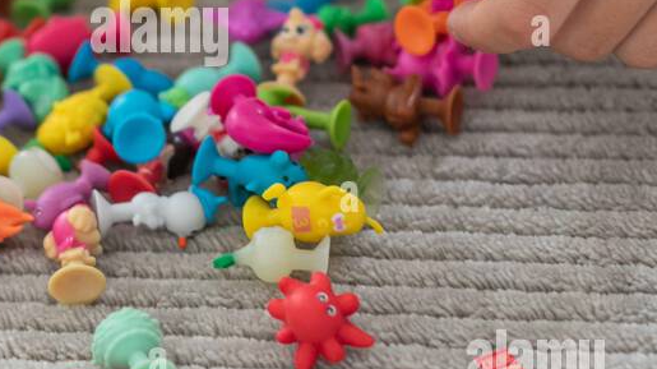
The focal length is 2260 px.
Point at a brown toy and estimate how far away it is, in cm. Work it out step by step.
Location: (403, 104)
Edge pixels: (351, 87), (462, 120)
Size in the image = √((462 - 351)² + (120 - 87)²) = 116 px
Real size ≈ 2.9 cm
Distance = focal length × real size / size in the image = 2260 × 2.9 / 116 = 56.5 cm
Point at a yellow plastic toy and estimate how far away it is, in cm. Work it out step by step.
Location: (308, 211)
Edge pixels: (243, 211), (382, 225)
Size in the image = √((382 - 243)² + (225 - 211)²) = 140 px
Real size ≈ 3.3 cm
Distance = focal length × real size / size in the image = 2260 × 3.3 / 140 = 53.3 cm
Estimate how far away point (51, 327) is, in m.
0.529
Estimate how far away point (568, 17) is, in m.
0.525
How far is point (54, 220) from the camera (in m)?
0.543
